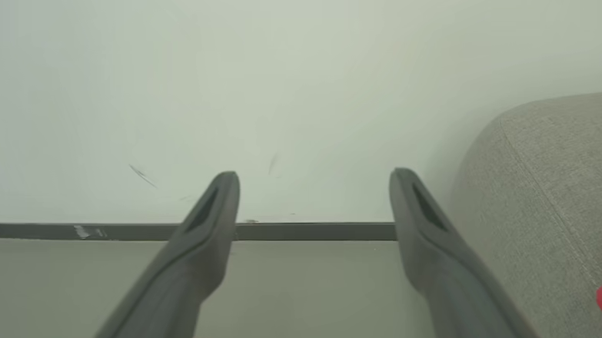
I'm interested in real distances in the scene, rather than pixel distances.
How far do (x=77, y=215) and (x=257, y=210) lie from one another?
407 millimetres

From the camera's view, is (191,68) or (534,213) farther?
(191,68)

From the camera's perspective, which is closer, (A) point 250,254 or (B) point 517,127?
(B) point 517,127

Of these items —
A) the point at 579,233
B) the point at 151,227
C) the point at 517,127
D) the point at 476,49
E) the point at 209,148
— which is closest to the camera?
the point at 579,233

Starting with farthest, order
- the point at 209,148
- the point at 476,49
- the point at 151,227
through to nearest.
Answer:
1. the point at 151,227
2. the point at 209,148
3. the point at 476,49

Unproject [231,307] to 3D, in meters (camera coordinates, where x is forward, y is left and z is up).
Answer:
(0.655, 0.118, -0.239)

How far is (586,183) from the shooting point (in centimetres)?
31.0

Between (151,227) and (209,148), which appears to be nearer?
(209,148)

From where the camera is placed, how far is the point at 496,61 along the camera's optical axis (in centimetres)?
49.7

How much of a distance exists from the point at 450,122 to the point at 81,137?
622 millimetres

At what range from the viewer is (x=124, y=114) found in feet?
2.077

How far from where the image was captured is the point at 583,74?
48.9cm

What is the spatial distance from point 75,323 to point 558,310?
723 millimetres

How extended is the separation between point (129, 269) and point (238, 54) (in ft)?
1.626

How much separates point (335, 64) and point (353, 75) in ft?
0.095

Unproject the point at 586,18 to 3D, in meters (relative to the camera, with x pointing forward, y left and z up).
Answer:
(0.450, -0.339, 0.178)

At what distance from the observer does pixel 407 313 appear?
607mm

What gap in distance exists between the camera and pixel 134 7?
519 mm

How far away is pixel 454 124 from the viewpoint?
560 millimetres

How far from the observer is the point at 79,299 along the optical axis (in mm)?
708

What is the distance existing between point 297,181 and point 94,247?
49.5 cm

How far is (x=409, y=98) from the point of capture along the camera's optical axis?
0.545m

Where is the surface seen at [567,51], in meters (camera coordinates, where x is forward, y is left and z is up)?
(0.476, -0.333, 0.147)
